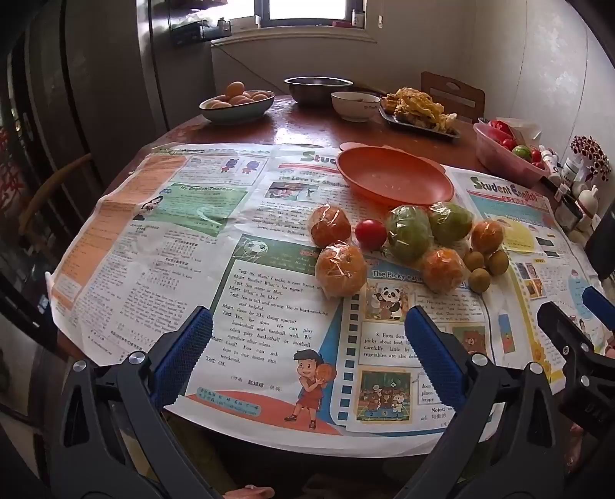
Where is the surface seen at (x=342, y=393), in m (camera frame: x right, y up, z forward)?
(0.023, -0.098, 0.134)

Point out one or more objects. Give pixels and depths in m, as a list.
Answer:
- empty orange plate (392, 177): 0.307 m
- red tomato (370, 233): 0.208 m

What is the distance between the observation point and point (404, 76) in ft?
3.392

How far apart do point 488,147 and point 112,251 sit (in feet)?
2.088

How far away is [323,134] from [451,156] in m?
0.267

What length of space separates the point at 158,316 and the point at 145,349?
3.2 centimetres

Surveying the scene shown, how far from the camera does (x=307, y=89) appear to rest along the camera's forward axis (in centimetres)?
50.0

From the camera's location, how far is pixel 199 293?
18.4 cm

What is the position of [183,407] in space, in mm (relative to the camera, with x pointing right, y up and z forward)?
(-86, -112, 119)

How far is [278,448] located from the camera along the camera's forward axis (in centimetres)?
10.7

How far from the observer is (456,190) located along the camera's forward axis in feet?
0.984

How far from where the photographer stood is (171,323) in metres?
0.164

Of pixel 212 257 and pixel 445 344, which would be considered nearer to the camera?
pixel 445 344

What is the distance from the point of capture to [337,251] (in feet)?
0.566

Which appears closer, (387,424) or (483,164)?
(387,424)

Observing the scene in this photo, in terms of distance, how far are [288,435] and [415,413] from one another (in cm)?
8.7

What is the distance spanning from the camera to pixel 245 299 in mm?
183

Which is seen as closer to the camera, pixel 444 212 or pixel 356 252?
pixel 356 252
